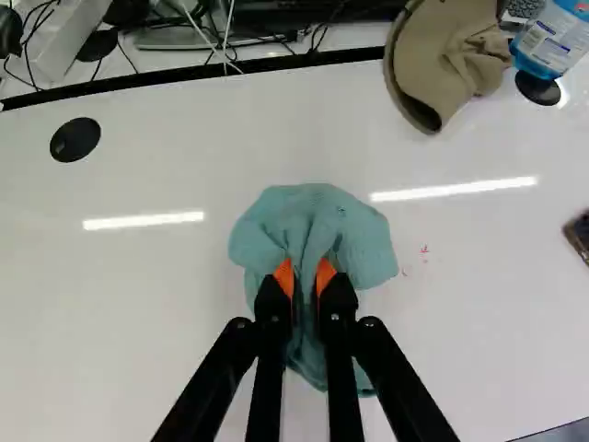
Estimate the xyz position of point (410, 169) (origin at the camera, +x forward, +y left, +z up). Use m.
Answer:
(0.343, -0.168, 0.092)

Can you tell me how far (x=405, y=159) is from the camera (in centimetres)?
34.8

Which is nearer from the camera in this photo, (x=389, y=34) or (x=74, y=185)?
(x=74, y=185)

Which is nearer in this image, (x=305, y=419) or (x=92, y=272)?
(x=305, y=419)

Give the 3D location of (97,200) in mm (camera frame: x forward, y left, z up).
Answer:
(326, 310, 43)

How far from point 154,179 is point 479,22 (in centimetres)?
62.8

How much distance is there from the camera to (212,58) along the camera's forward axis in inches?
15.63

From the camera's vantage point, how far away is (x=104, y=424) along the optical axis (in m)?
0.248

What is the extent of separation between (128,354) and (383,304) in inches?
13.00

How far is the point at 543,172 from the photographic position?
34.1cm

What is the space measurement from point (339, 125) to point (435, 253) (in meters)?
0.249

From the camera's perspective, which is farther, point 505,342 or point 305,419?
point 505,342

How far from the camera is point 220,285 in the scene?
0.294m

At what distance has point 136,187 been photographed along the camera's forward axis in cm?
33.2

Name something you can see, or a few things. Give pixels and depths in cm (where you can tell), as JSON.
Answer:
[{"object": "towel", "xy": [318, 215]}, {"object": "table", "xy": [121, 322], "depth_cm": 28.0}, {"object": "hat", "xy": [451, 51], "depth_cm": 36.6}]

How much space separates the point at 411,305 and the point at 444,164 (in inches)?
8.85

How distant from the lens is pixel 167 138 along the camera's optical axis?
1.168 ft

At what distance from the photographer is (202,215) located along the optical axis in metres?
0.321
